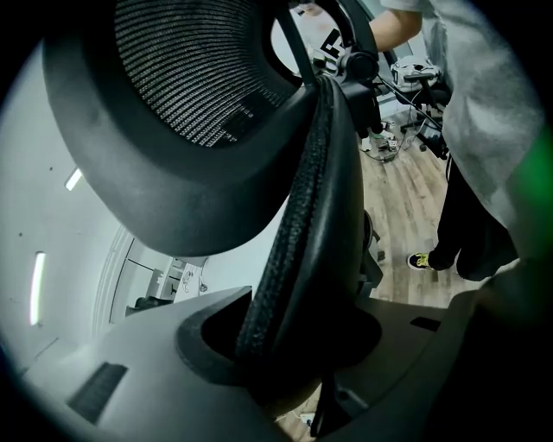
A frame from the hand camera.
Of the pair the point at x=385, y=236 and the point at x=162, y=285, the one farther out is the point at x=162, y=285.
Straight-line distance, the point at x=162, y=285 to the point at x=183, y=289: 223 cm.
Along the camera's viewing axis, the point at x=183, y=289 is 88 cm out.
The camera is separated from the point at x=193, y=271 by 86 cm.
